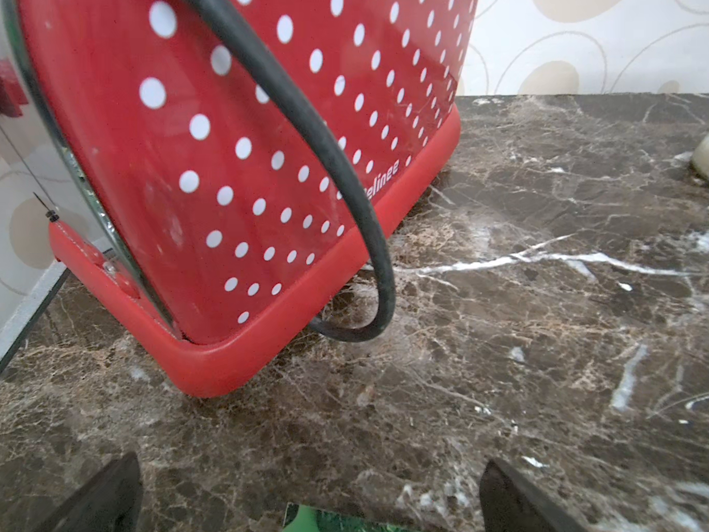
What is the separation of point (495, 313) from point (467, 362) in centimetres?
3.6

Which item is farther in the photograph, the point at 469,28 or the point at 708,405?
the point at 469,28

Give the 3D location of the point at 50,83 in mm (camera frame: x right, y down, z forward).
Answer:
(-69, -39, 72)

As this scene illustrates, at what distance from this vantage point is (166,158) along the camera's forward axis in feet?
0.296

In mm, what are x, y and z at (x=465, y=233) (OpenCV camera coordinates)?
(74, -20, 253)

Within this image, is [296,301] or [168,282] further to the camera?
[296,301]

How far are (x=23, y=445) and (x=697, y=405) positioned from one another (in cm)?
33.1

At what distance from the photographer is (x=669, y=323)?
21.2 cm

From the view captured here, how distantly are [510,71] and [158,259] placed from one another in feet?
1.348

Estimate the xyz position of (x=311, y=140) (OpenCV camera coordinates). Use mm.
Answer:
(-12, -30, 90)

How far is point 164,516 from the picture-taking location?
140mm

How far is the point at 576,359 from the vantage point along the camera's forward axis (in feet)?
0.643

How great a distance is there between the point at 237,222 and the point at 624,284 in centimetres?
22.7

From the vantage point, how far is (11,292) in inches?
9.55

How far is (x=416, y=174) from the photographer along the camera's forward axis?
241 mm

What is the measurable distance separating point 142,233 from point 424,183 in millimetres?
196

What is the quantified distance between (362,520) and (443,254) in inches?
6.09

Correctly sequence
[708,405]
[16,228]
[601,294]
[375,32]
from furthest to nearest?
[16,228] → [601,294] → [708,405] → [375,32]

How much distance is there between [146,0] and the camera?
72 millimetres

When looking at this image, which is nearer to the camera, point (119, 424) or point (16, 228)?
point (119, 424)

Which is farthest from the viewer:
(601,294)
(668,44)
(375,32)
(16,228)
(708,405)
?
(668,44)

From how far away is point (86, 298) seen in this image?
209 mm

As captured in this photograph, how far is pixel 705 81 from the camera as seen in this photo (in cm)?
40.4
